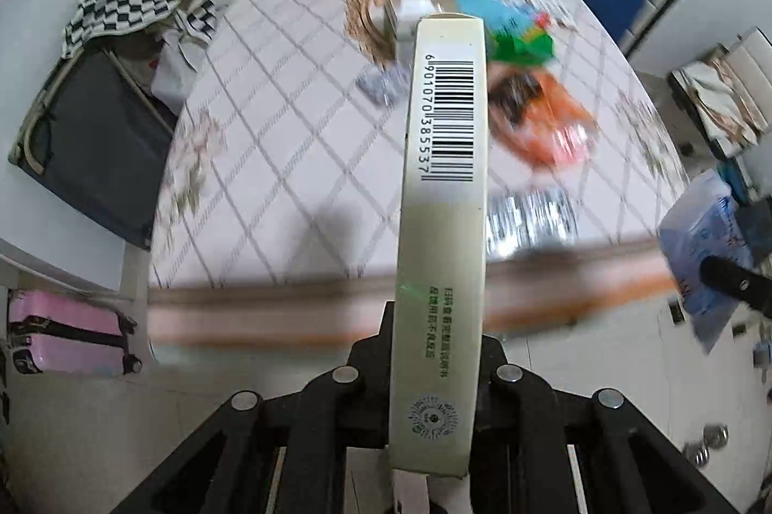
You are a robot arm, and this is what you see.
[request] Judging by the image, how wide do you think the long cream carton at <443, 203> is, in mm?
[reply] 19
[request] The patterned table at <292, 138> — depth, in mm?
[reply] 345
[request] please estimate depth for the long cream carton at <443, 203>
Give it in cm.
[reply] 7.2
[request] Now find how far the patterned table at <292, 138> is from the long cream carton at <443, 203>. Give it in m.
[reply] 0.326
